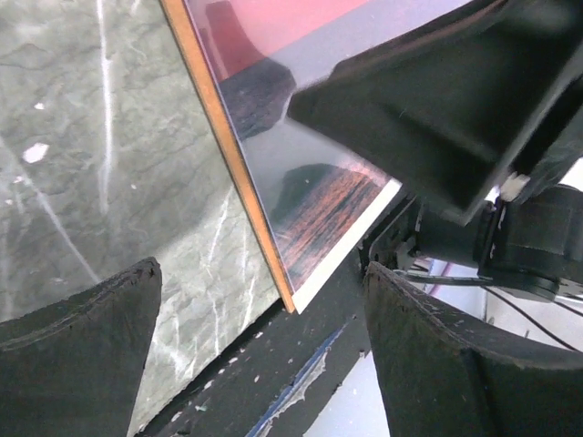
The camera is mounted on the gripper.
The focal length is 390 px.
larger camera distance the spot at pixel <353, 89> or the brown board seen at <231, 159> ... the brown board seen at <231, 159>
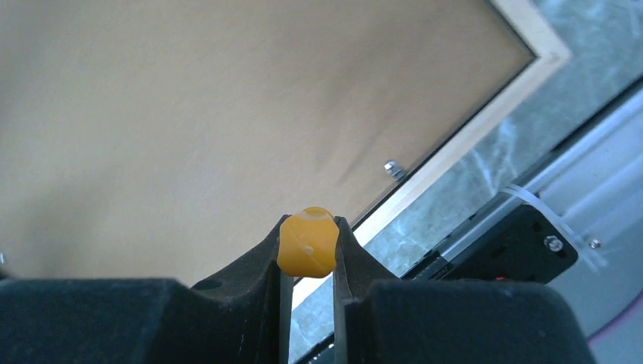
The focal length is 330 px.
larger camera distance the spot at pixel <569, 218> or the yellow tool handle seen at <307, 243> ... the spot at pixel <569, 218>
